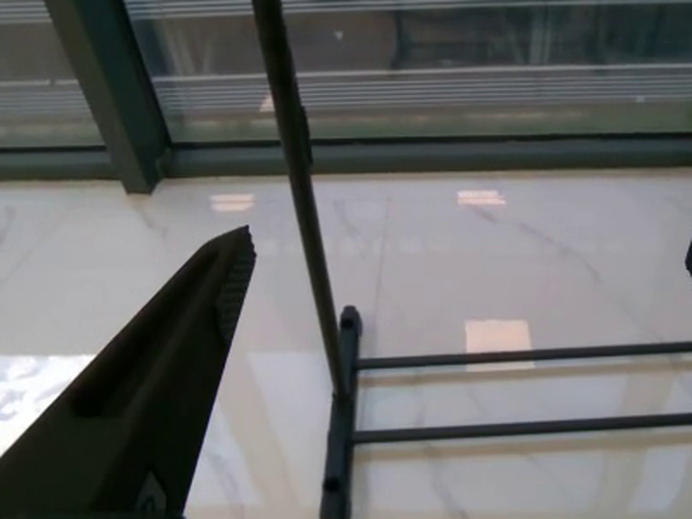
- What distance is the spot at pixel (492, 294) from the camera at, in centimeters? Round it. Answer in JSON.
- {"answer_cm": 107}
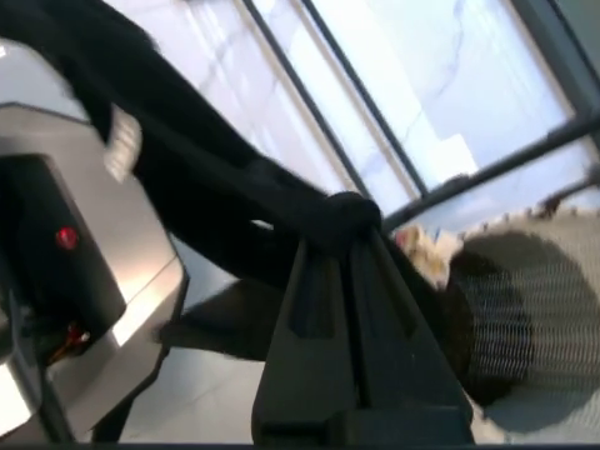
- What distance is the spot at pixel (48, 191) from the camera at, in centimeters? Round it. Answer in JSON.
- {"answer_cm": 56}
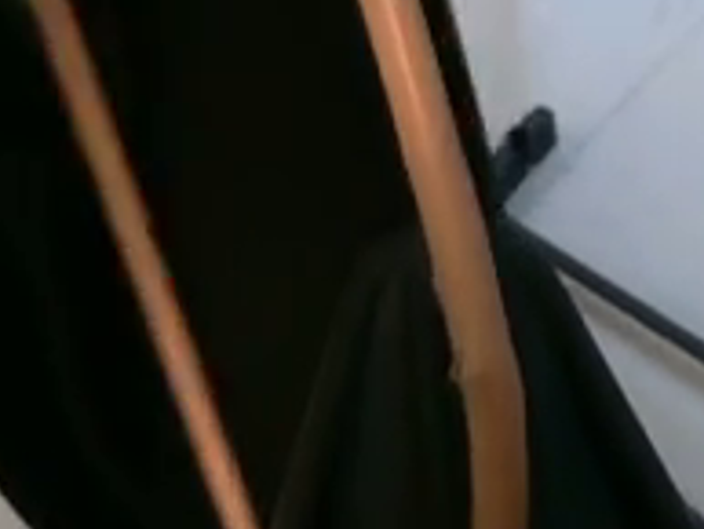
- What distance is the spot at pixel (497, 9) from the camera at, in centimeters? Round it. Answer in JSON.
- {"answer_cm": 134}
